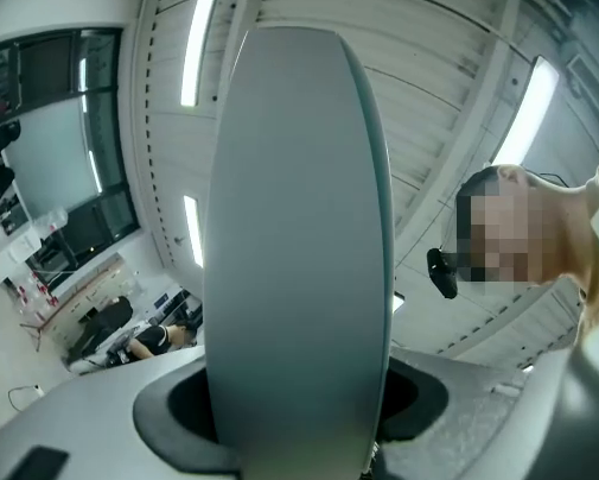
Depth to the spot at pixel (431, 328), please. -> Depth: 2.06m.
Distance from the spot at pixel (174, 180) to the spot at pixel (414, 314)? -> roughly 4.12m
Hey, which is nearer the camera, the spot at pixel (403, 291) or the spot at pixel (419, 109)? -> The spot at pixel (419, 109) is closer to the camera.
